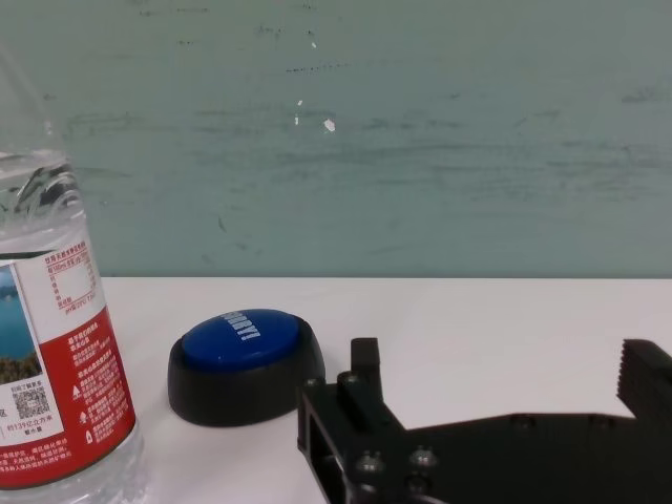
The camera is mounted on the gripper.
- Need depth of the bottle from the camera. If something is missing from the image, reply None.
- 0.23 m
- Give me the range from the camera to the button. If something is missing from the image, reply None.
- 0.33 m
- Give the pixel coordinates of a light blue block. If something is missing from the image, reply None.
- None
